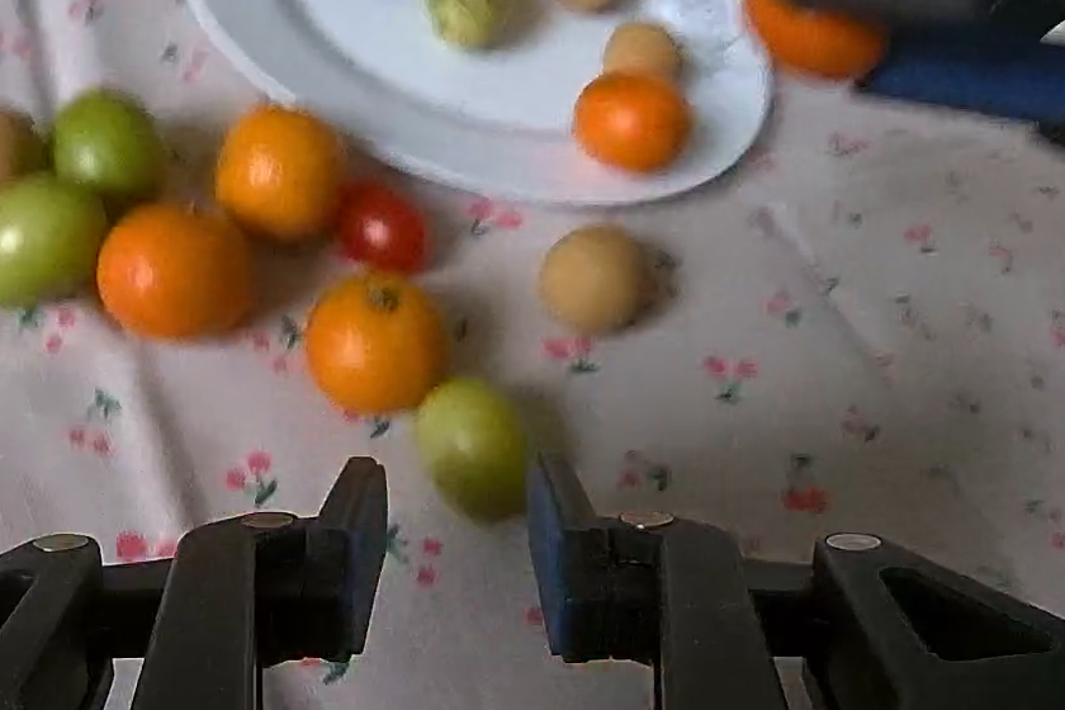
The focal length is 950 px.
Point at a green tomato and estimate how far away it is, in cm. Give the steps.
Location: (472, 444)
Edge pixels: (471, 378), (471, 519)
Apparent size = 519 - 378 = 141 px
Actual size ~ 3.0 cm
Depth = focal length * actual size / apparent size = 950 * 3.0 / 141 = 20.2 cm
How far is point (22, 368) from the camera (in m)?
0.188
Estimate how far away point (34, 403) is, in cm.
18.3
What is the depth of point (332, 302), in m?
0.198
